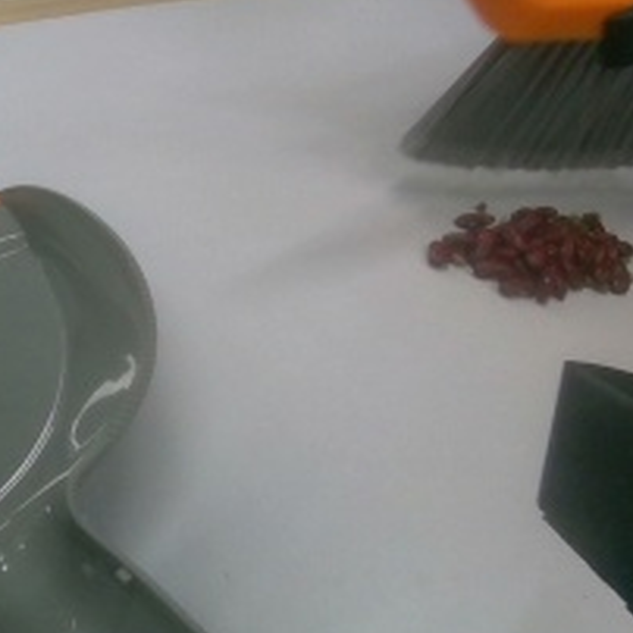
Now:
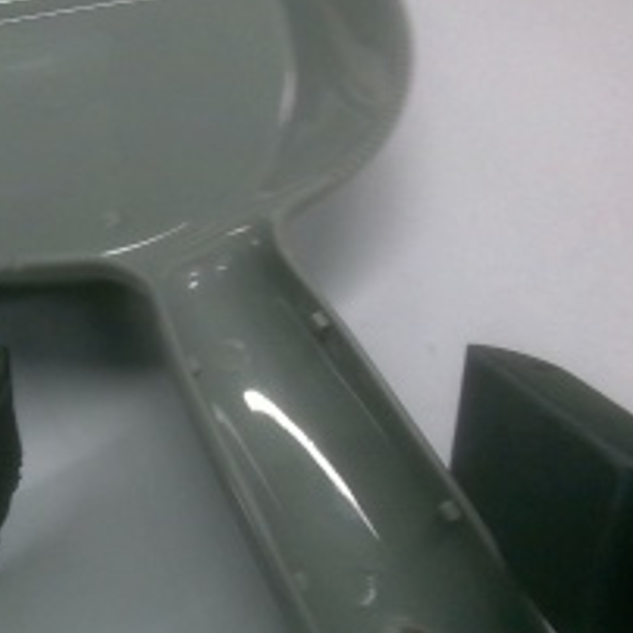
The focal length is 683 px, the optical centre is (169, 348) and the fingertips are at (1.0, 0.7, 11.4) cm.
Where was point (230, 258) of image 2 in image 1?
[28, 535]
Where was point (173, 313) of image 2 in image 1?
out of view
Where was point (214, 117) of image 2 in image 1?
[9, 386]
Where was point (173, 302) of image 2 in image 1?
out of view
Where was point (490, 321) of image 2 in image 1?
[274, 535]
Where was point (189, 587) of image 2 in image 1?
out of view
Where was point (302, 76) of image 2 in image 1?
[70, 333]
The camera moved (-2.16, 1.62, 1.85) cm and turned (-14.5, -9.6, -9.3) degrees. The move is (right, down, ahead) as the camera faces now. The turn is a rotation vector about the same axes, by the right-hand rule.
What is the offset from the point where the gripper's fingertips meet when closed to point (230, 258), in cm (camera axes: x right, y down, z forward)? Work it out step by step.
Same point in image 1: (28, 535)
Lens distortion: small
Corrected for the turn = (28, 535) rotated by (14.5, 9.6, 9.3) degrees = (134, 341)
Disparity in x = 134 - 230 = -96 px
Pixels from centre = 134 - 169 = -35 px
Depth = (focal length * move right - pixels from centre * move ahead) / disparity = (683 * (-2.16) - (-35) * 1.85) / (-96) = (-1475.28 - (-64.75)) / (-96) = -1410.53 / (-96) = 14.7 cm
Right of the camera = (x - centre x) * depth / focal length = (230 - 169) * 14.7 / 683 = 1.3 cm
Down from the camera = (y - centre y) * depth / focal length = (258 - 348) * 14.7 / 683 = -1.9 cm
Offset = (right, down, depth) - fingertips = (1.3, -1.9, 14.7) - (1.0, 0.7, 11.4) = (0.3, -2.6, 3.3) cm
Would closing now pinch that exact spot? no
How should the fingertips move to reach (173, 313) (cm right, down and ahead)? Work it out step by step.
Same point in image 1: out of view, so can't triangulate
Depth: about 13.8 cm
Right of the camera = (x - centre x) * depth / focal length = (173 - 169) * 13.8 / 683 = 0.1 cm
Down from the camera = (y - centre y) * depth / focal length = (313 - 348) * 13.8 / 683 = -0.7 cm
Offset = (right, down, depth) - fingertips = (0.1, -0.7, 13.8) - (1.0, 0.7, 11.4) = (-0.9, -1.4, 2.4) cm
Would closing now pinch that exact spot? no
